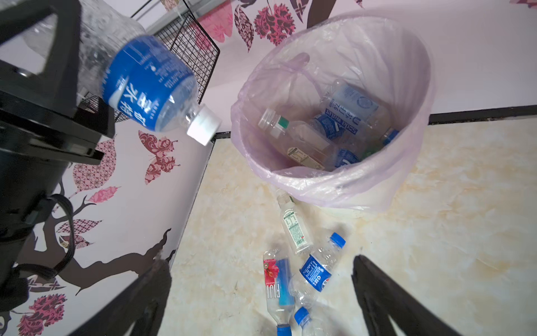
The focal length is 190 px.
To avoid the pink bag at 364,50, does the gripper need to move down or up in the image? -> down
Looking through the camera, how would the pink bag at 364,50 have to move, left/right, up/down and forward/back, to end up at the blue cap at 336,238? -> 0.006 m left, 0.331 m down and 0.100 m forward
